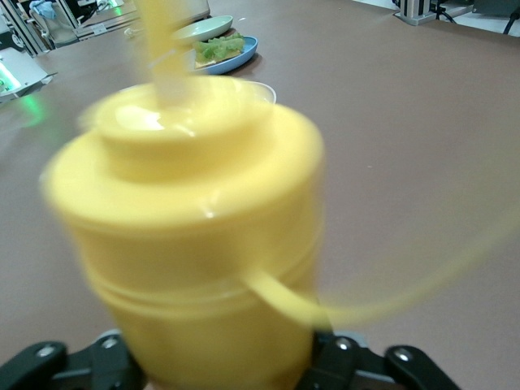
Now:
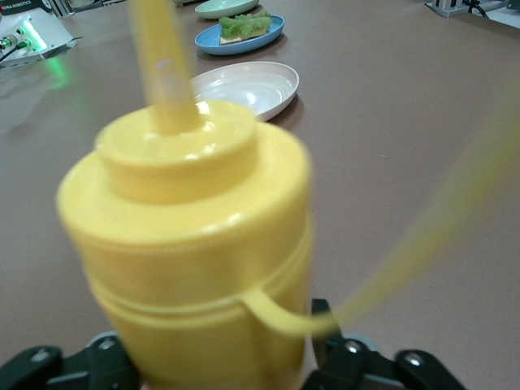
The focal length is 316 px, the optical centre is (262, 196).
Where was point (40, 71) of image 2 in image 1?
[13, 110]
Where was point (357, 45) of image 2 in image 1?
[332, 58]
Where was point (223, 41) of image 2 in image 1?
[198, 65]
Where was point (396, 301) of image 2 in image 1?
[400, 325]
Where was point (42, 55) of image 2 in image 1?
[16, 94]
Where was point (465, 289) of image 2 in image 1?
[473, 305]
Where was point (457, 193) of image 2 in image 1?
[451, 200]
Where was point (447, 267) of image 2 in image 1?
[451, 282]
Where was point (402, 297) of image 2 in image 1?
[407, 321]
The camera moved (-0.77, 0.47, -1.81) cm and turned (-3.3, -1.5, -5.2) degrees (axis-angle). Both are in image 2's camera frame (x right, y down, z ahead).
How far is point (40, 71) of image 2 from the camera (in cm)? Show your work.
Match in image 1: (13, 110)
Lens distortion: small
Corrected for the turn = (13, 110) rotated by (3.3, 1.5, 5.2) degrees = (31, 70)
Parallax in x = 31 - 40 = -9 px, too small to triangulate
Depth ~ 83.6 cm
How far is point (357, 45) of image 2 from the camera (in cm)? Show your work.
Match in image 1: (332, 58)
Lens distortion: small
Corrected for the turn = (332, 58) rotated by (3.3, 1.5, 5.2) degrees = (356, 42)
Parallax in y = 42 - 45 = -3 px, too small to triangulate
Depth ~ 54.9 cm
